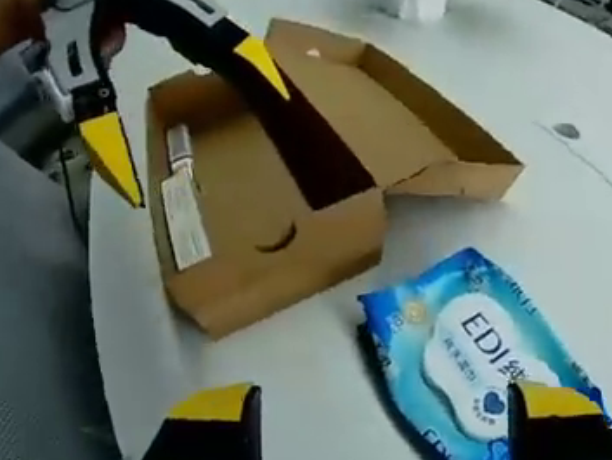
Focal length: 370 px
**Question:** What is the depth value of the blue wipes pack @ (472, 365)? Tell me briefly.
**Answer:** Seen from the camera, the blue wipes pack @ (472, 365) lies at a depth of 0.206 meters.

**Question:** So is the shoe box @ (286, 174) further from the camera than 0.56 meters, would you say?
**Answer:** No.

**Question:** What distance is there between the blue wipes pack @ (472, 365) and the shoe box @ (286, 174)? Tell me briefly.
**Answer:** The 3D distance between the blue wipes pack @ (472, 365) and the shoe box @ (286, 174) comes to 0.266 meters.

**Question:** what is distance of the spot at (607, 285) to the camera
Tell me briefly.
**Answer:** In camera coordinates, the spot at (607, 285) has a depth of 0.247 meters.

